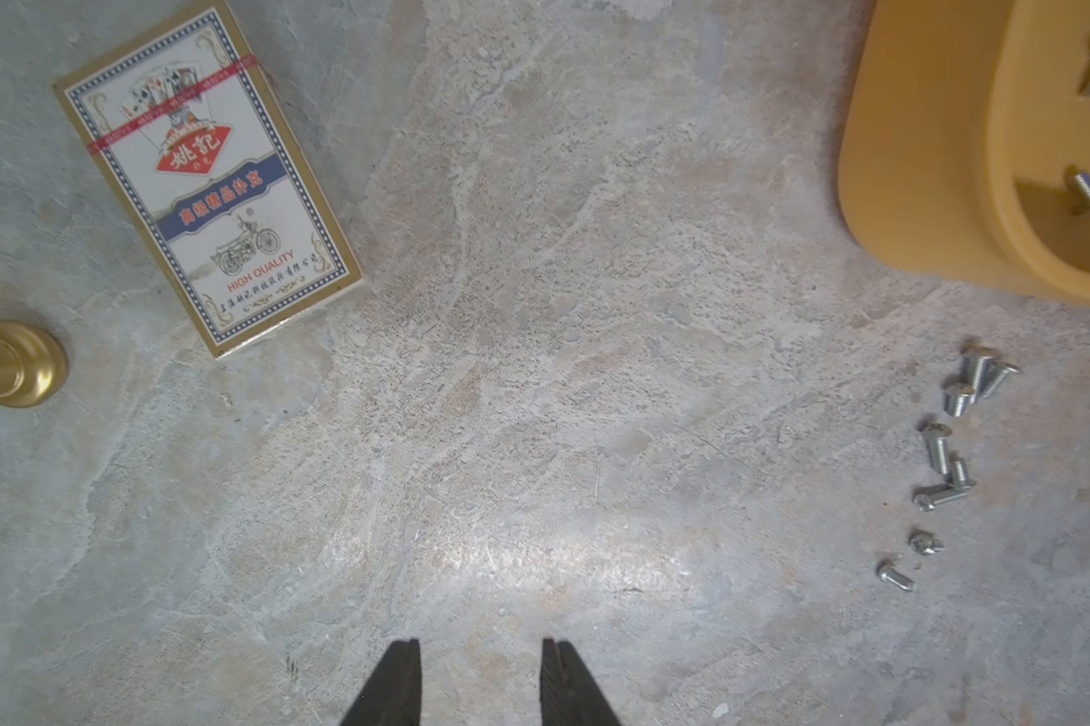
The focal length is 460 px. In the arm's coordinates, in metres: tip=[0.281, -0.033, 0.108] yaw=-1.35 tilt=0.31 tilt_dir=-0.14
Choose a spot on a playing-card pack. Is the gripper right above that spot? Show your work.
Playing-card pack: at (208, 176)
Going straight down, the gripper lands at: (464, 479)
Offset right in the image ≈ -0.079 m
Offset up in the image ≈ 0.104 m
Image right, in the arm's axes = (cos(yaw), sin(yaw)) = (cos(-1.35), sin(-1.35)) = (0.219, -0.976)
Image up, in the arm's axes = (-sin(yaw), cos(yaw)) = (0.976, 0.219)
Move = offset right · image right + offset up · image up = -0.079 · (0.219, -0.976) + 0.104 · (0.976, 0.219) = (0.084, 0.100) m
New position = tip + move = (0.281, -0.033) + (0.084, 0.100) = (0.365, 0.067) m
Length of the move = √(0.084² + 0.100²) = 0.131 m
Lined up (within 0.02 m)? 0.131 ≥ 0.02, so no
